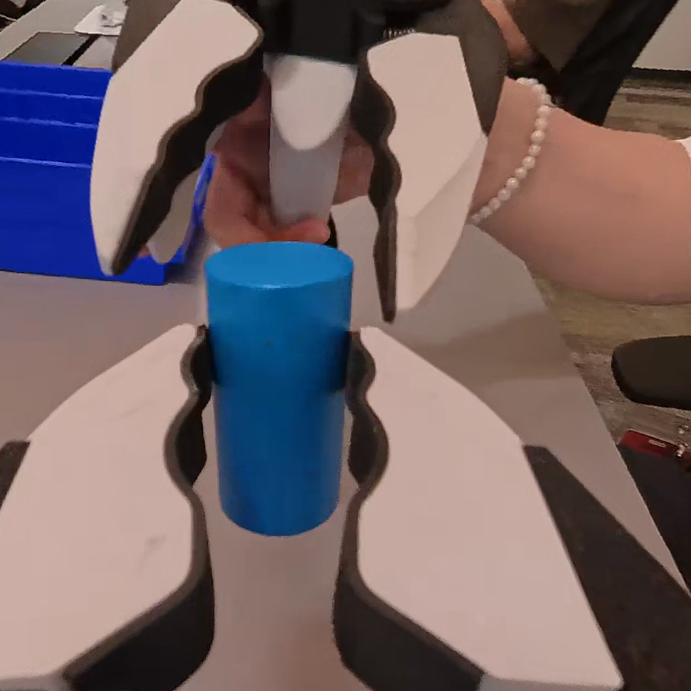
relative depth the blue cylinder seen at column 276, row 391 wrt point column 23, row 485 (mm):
44
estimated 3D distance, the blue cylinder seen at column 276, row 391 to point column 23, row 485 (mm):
54
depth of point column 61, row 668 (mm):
57
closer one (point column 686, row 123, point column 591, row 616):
point column 591, row 616
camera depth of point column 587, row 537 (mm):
80
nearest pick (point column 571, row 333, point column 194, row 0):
point column 194, row 0
